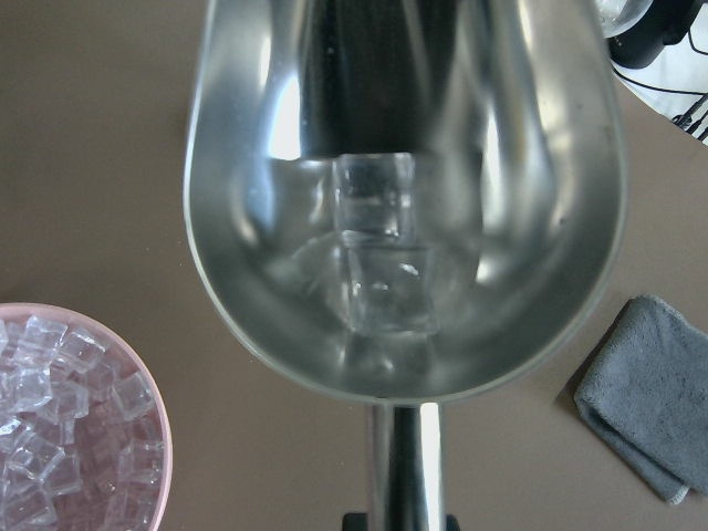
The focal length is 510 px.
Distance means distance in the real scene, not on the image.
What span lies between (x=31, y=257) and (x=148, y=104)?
0.175 meters

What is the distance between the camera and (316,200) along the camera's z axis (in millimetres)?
127

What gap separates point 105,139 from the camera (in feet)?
1.540

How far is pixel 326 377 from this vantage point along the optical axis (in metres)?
0.116

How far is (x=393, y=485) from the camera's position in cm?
10.8

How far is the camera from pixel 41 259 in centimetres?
42.4

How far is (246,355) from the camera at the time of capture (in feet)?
1.333

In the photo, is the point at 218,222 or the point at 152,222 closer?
the point at 218,222

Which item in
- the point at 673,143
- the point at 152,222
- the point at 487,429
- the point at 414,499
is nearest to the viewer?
the point at 414,499

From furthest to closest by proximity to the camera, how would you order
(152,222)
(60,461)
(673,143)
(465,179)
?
(673,143) → (152,222) → (60,461) → (465,179)

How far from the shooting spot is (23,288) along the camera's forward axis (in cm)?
41.4

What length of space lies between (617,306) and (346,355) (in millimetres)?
401

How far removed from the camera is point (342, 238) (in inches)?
4.84

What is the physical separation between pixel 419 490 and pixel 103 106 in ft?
1.612

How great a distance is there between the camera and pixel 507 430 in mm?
400

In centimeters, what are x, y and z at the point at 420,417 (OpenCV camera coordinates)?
(1.4, 3.3, 10.9)

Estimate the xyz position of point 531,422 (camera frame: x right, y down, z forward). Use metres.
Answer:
(0.139, 0.125, 0.404)

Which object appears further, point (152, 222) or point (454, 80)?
point (152, 222)

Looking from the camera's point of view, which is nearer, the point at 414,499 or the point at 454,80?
the point at 414,499

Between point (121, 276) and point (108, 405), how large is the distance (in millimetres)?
129

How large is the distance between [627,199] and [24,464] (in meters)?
0.525

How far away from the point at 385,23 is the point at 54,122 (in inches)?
17.57

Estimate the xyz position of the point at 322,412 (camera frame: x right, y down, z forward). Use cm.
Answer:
(-2.5, 11.4, 39.4)
